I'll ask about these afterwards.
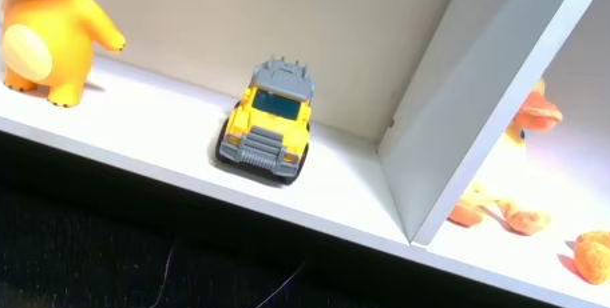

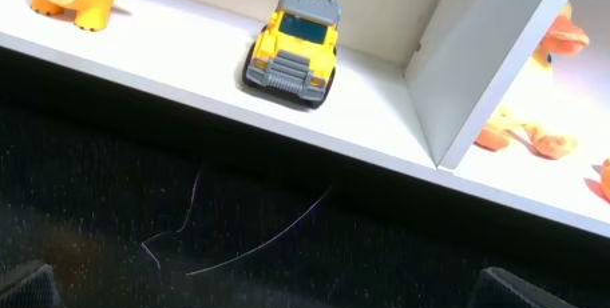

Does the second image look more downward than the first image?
Yes.
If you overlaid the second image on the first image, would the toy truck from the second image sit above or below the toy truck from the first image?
Above.
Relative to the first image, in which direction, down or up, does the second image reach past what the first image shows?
Down.
